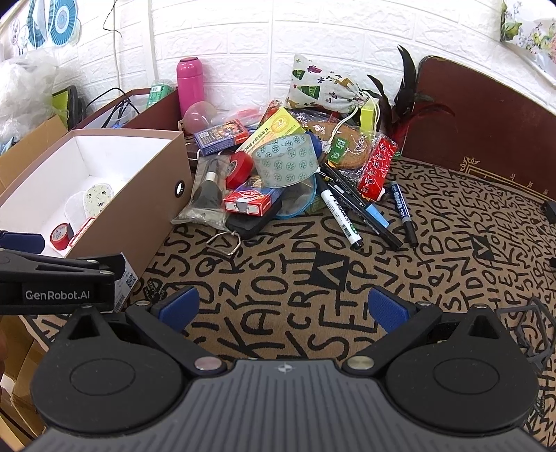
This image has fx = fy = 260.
Looking at this photo, what's the depth of the spot at pixel (294, 218)? Answer in centimetres. Number only.

38.7

Which of the dark wooden board located at (486, 132) or the spot at pixel (141, 286) is the shorter distance from the camera?

spot at pixel (141, 286)

Checking: how far is the dark wooden board located at (486, 132) from the spot at pixel (294, 126)? Answer in centimetres. Number only.

46.1

Find the depth of the spot at pixel (434, 353). Answer in centimetres. Number only.

5.4

Of the spot at pixel (294, 126) and the spot at pixel (82, 89), which lies nearer to the camera?

spot at pixel (294, 126)

how far is it the spot at pixel (434, 353) to the spot at pixel (141, 286)
Answer in centimetres. Number only.

33.5

